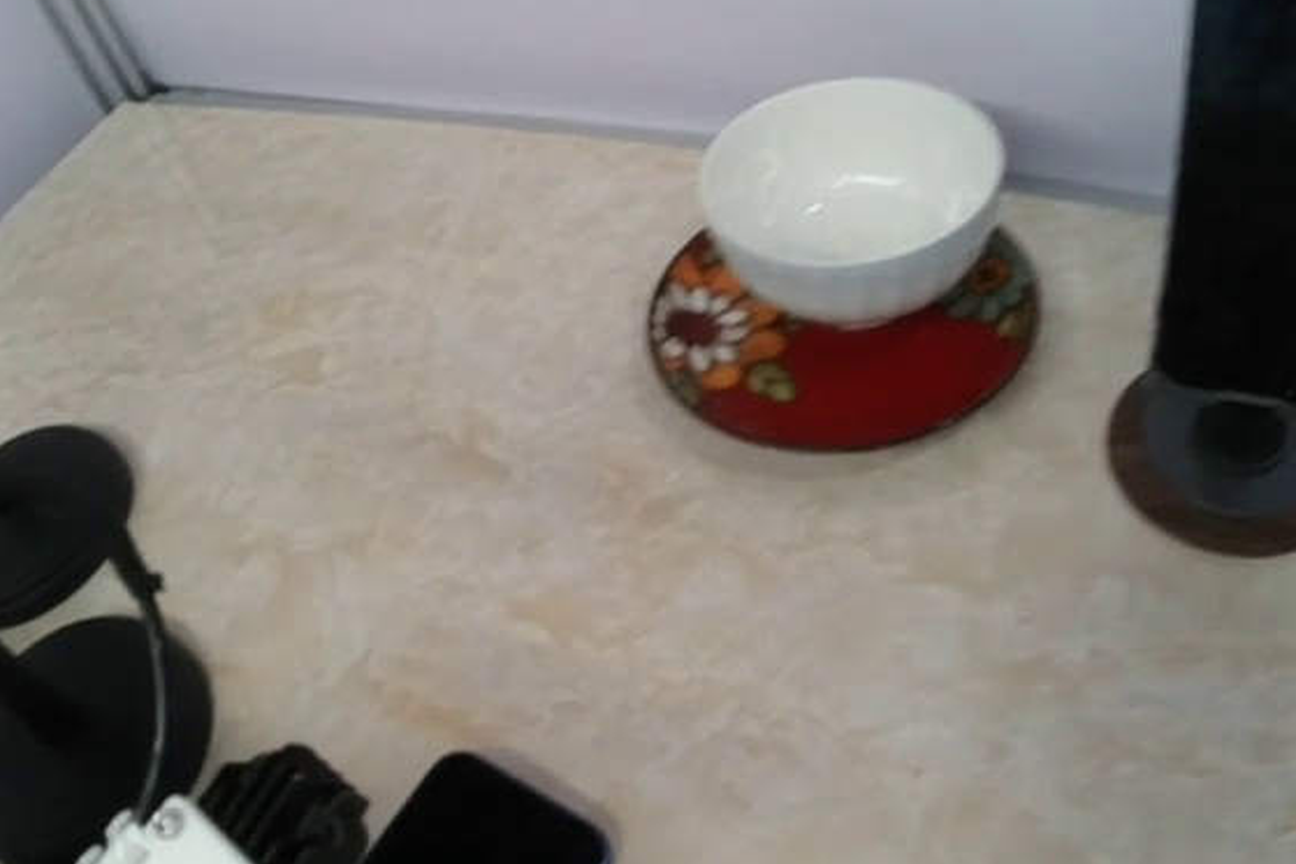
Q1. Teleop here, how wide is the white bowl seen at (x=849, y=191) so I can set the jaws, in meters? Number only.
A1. 0.117

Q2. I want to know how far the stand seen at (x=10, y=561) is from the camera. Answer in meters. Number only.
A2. 0.498

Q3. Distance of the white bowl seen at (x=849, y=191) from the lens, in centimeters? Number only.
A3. 48.4

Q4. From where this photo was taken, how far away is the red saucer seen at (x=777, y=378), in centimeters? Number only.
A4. 47.1

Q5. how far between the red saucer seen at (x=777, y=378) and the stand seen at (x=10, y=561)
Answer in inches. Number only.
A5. 13.6

